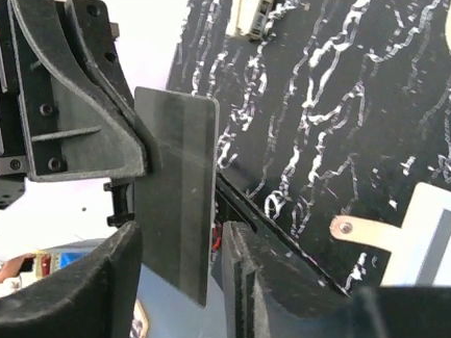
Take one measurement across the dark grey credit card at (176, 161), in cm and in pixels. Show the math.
Actual span ≈ 8.3 cm
Opposite edges: (176, 92), (176, 287)
Span in the image = 287 − 92 = 195 px
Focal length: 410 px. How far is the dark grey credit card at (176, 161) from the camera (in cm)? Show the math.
Distance from the camera = focal length × actual span / span in the image = 410 × 8.3 / 195 = 17.5 cm
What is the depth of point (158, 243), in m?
0.185
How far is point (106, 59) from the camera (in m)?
0.219
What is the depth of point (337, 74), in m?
0.404
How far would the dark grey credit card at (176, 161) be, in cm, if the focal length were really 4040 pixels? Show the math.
Distance from the camera = focal length × actual span / span in the image = 4040 × 8.3 / 195 = 172.0 cm
